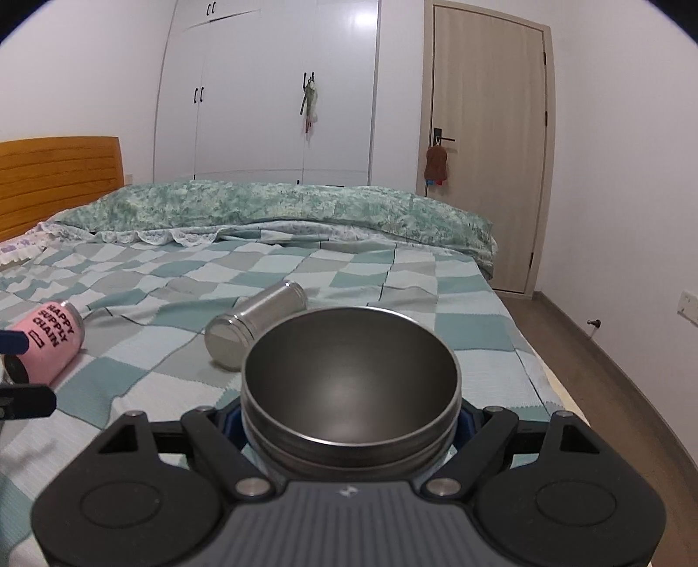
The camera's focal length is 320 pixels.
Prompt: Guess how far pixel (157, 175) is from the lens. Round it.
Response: About 80 in.

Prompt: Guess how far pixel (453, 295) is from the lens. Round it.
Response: About 19 in.

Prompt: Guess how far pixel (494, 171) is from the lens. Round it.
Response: About 69 in.

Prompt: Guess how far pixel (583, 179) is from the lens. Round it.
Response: About 54 in.

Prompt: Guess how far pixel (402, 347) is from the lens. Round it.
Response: About 5 in.

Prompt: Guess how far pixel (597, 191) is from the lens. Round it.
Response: About 49 in.

